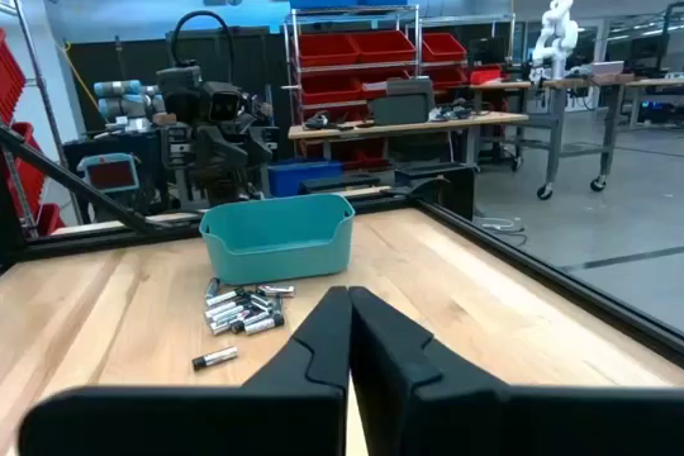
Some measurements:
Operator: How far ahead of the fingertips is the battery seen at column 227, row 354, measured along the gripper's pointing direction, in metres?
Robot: about 0.229 metres
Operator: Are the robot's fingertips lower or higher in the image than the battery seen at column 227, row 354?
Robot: higher
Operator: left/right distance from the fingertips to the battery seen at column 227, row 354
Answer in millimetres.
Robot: left: 91 millimetres
